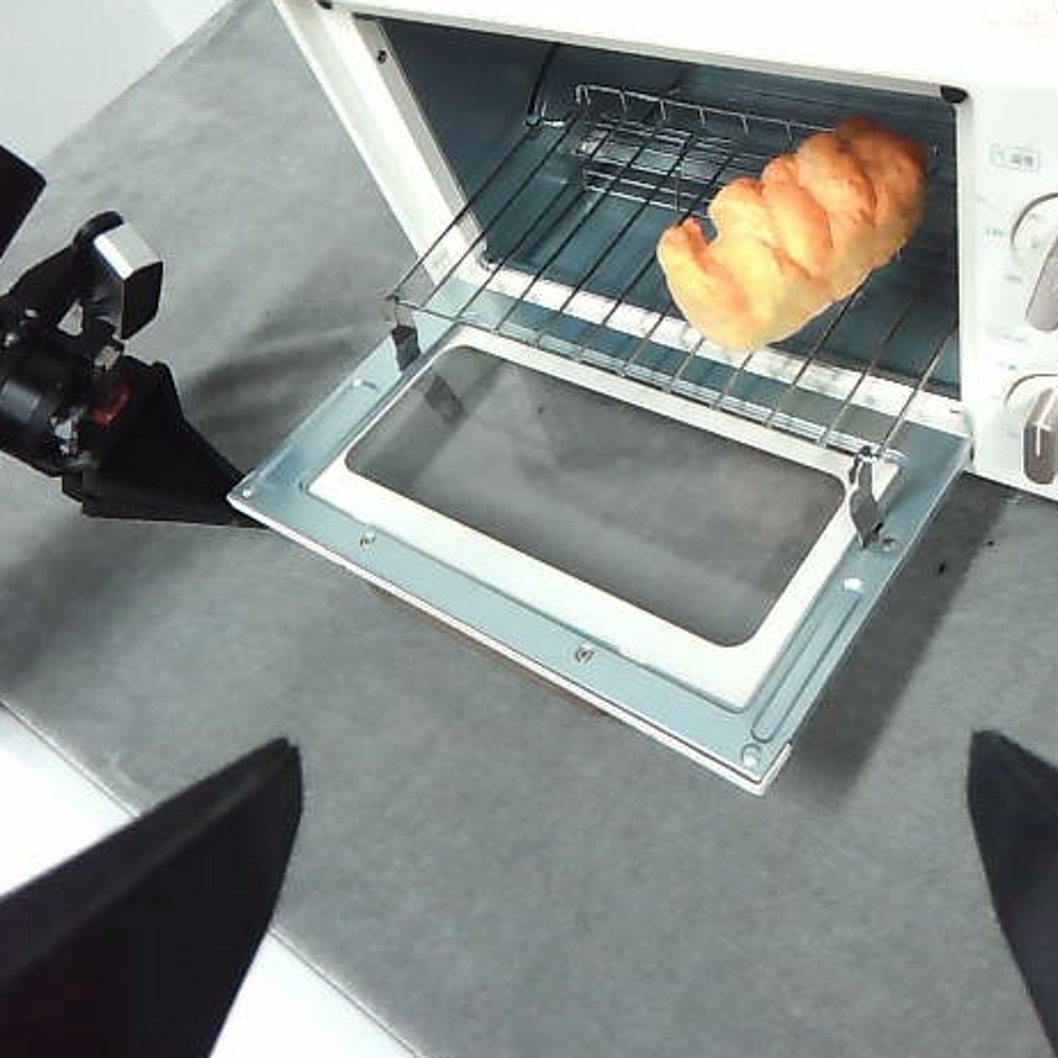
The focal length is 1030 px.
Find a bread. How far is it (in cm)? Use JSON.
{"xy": [831, 207], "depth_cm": 37.7}
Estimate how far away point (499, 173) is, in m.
0.522
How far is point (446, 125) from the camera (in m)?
0.490
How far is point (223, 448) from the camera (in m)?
0.576
